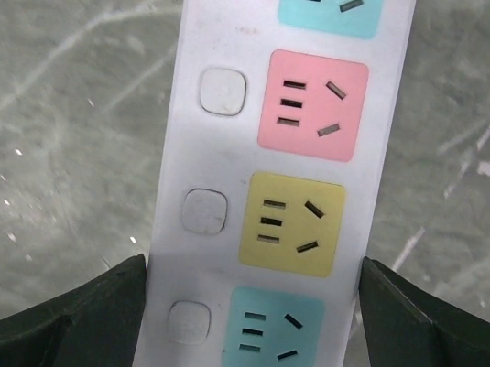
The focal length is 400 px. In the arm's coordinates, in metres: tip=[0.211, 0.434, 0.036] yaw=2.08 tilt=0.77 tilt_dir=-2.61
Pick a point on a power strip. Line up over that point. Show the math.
Power strip: at (288, 75)
Where the gripper would land: (256, 267)
Offset right in the picture ≈ 0.011 m
Offset up in the picture ≈ 0.066 m
Picture right, in the arm's axes = (cos(yaw), sin(yaw)) = (cos(2.08), sin(2.08)) = (-0.487, 0.873)
Picture up, in the arm's axes = (-sin(yaw), cos(yaw)) = (-0.873, -0.487)
Move = offset right × picture right + offset up × picture up = 0.011 × (-0.487, 0.873) + 0.066 × (-0.873, -0.487) = (-0.063, -0.023) m
Target = tip + move = (0.211, 0.434) + (-0.063, -0.023) = (0.148, 0.411) m
Distance to move = √((-0.063)² + (-0.023)²) = 0.067 m
Lined up before the move (within 0.02 m)? 0.067 ≥ 0.02, so no
